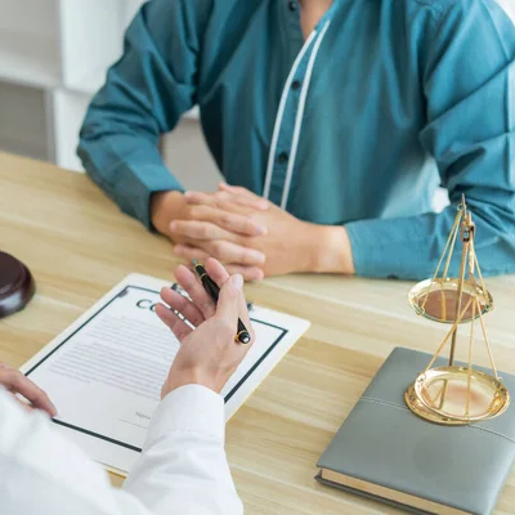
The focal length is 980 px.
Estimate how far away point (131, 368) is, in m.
1.295
